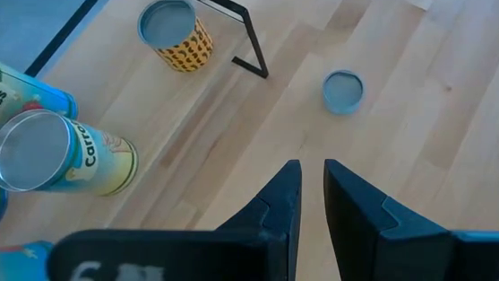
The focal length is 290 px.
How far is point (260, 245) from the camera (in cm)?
3.5
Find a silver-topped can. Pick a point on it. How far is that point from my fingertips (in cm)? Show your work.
Where the fingertips would meet: at (309, 173), depth: about 11.0 cm
Silver-topped can: at (58, 156), depth: about 23.3 cm
Ahead = object depth - fingertip depth = 23.3 - 11.0 = 12.3 cm
Right of the fingertips: about -19.2 cm
Down from the fingertips: about 0.9 cm
Distance = sqrt(ahead^2 + right^2 + down^2) = sqrt(12.3^2 + (-19.2)^2 + 0.9^2) = 22.8 cm
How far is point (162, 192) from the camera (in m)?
0.46
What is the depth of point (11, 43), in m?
1.64
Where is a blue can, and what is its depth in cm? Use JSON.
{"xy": [18, 259], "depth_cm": 26.6}
